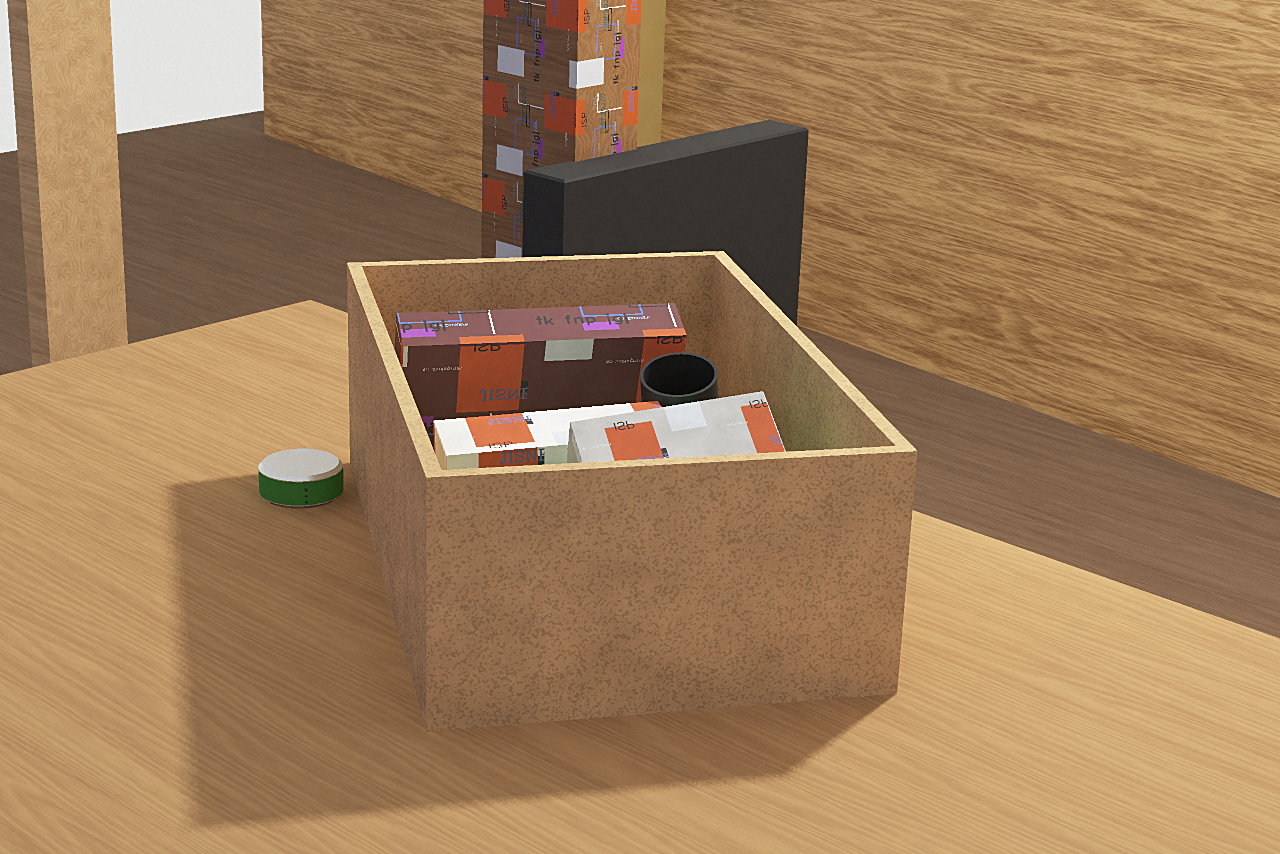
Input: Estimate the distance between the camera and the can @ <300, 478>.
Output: ~2.13 m
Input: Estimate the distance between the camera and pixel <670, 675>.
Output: ~1.75 m
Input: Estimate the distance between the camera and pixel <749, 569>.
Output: ~1.73 m
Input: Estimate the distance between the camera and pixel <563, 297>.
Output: ~2.24 m
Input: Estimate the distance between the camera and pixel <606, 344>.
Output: ~2.08 m
